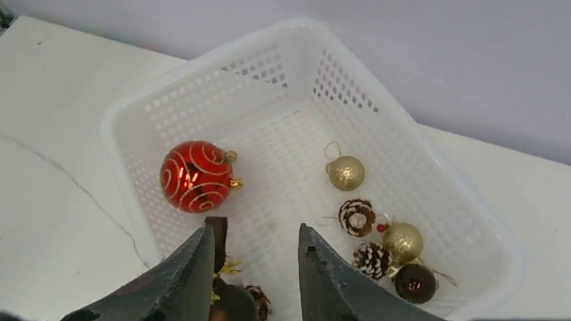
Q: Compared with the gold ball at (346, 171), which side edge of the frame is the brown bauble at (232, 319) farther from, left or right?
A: right
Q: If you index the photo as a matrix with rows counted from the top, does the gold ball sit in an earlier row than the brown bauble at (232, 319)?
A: yes
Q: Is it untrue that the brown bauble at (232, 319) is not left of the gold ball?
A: yes
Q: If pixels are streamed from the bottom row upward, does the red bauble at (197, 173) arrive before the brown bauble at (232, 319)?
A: no
